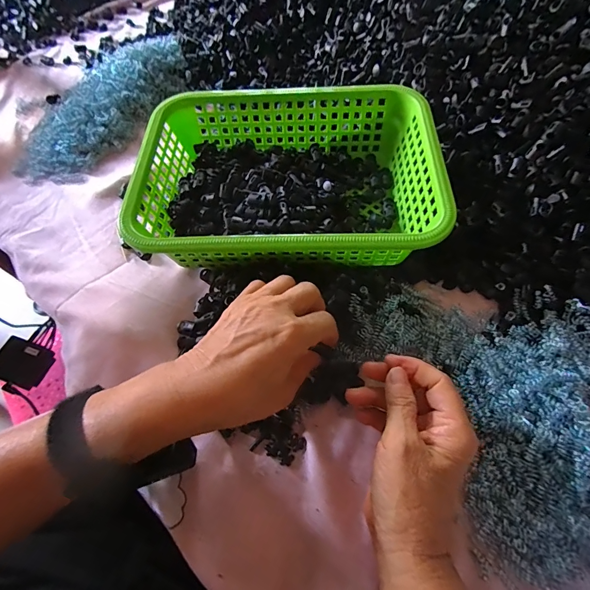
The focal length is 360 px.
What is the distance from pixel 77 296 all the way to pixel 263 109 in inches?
11.35

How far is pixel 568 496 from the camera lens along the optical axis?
26.6 centimetres

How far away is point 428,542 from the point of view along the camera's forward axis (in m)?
0.220

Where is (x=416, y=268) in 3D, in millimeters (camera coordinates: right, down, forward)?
(130, -28, 386)

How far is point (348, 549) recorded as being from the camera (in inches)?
10.51

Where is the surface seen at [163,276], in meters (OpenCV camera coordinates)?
(-0.143, -0.020, 0.392)

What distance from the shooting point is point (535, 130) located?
0.348 meters

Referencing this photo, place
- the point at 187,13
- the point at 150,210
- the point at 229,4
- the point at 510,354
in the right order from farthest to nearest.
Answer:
the point at 187,13 → the point at 229,4 → the point at 150,210 → the point at 510,354

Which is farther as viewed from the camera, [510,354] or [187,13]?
[187,13]

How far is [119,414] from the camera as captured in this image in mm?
220

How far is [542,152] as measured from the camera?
34.6cm

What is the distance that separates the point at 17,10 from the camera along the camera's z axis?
0.662m

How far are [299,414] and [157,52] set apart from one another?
0.559 m

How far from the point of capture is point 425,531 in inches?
8.72

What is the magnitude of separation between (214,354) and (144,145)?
252mm

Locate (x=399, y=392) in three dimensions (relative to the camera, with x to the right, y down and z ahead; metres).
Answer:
(0.077, 0.071, 0.265)

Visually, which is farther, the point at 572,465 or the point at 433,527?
the point at 572,465

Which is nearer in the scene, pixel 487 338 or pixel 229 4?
pixel 487 338

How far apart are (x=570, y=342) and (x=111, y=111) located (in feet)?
1.982

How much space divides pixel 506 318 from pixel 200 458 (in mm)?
304

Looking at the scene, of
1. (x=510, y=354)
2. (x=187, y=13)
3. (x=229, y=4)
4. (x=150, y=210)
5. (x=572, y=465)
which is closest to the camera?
(x=572, y=465)

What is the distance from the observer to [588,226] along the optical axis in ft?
1.085

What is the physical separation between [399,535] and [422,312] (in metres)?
0.192
